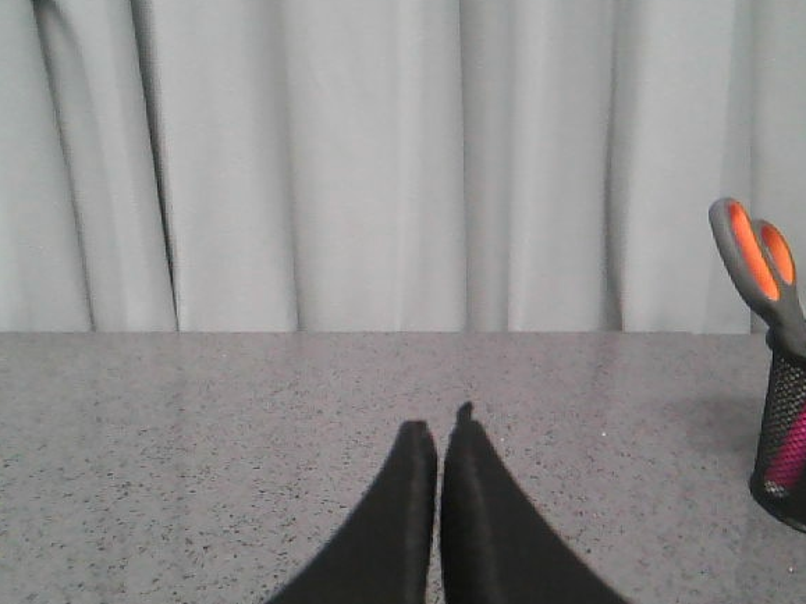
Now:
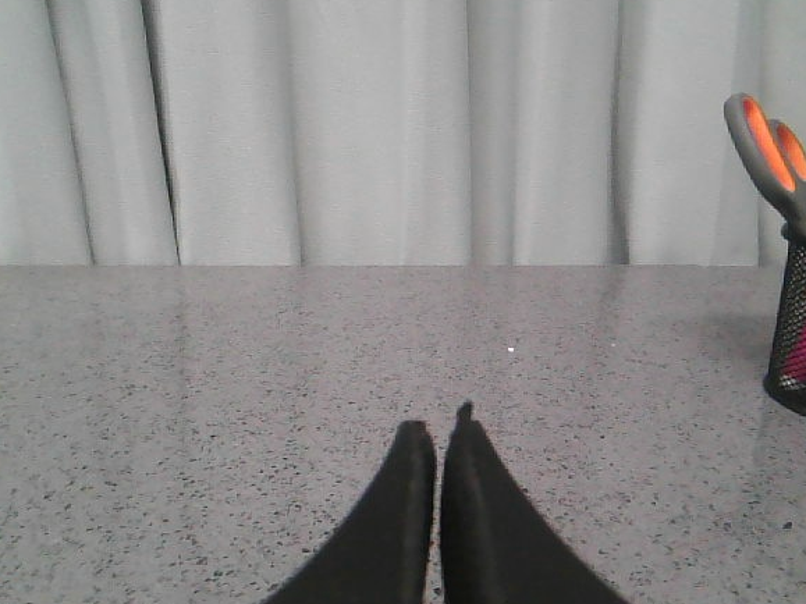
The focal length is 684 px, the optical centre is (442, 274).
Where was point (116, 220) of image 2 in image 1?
[115, 288]
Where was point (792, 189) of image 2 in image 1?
[775, 298]
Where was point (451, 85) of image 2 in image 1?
[447, 160]
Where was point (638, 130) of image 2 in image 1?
[631, 200]
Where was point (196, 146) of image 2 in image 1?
[196, 218]
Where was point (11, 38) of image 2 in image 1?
[15, 114]
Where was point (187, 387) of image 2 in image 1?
[179, 486]
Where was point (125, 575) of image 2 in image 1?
out of view
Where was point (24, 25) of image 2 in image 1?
[27, 102]
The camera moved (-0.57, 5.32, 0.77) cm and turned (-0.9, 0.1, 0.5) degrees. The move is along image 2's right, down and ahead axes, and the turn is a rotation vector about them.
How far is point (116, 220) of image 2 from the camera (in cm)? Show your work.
Same point in image 1: (115, 288)
Lens distortion: small
With the camera's turn undone = (115, 288) rotated by (0.9, -0.1, -0.5) degrees = (114, 280)
Disparity in y = 280 − 220 = 60 px
Pixels from centre = 280 − 274 = 6 px
Depth = (focal length × move down − pixels from centre × move ahead) ÷ disparity = (684 × 5.32 − 6 × 0.77) ÷ 60 = (3638.88 − 4.62) ÷ 60 = 3634.26 ÷ 60 = 60.6 cm
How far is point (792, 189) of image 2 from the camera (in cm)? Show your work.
Same point in image 1: (775, 298)
Lens distortion: small
With the camera's turn undone = (775, 298) rotated by (0.9, -0.1, -0.5) degrees = (774, 284)
Disparity in y = 284 − 189 = 95 px
Pixels from centre = 284 − 274 = 10 px
Depth = (focal length × move down − pixels from centre × move ahead) ÷ disparity = (684 × 5.32 − 10 × 0.77) ÷ 95 = (3638.88 − 7.7) ÷ 95 = 3631.18 ÷ 95 = 38.2 cm
